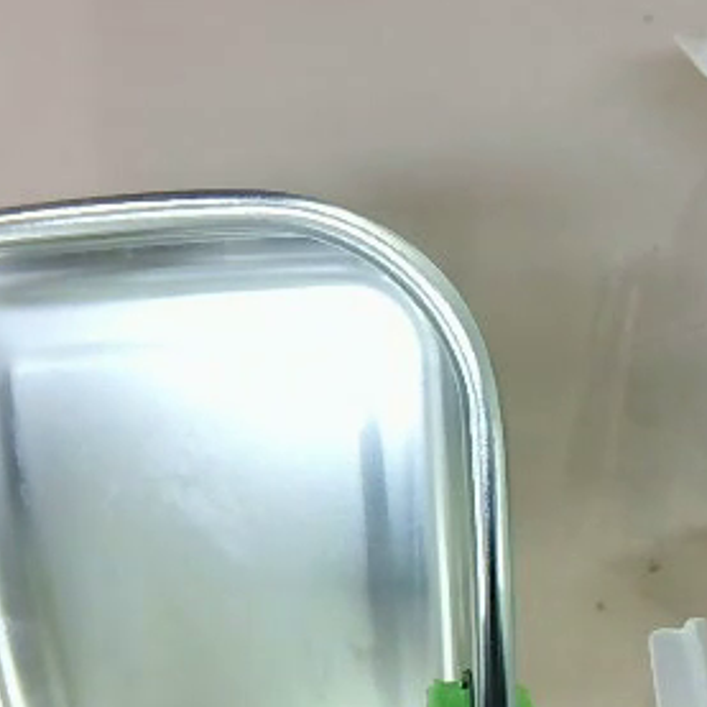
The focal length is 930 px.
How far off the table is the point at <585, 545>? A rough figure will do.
About 0 mm.

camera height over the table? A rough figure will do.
About 338 mm.

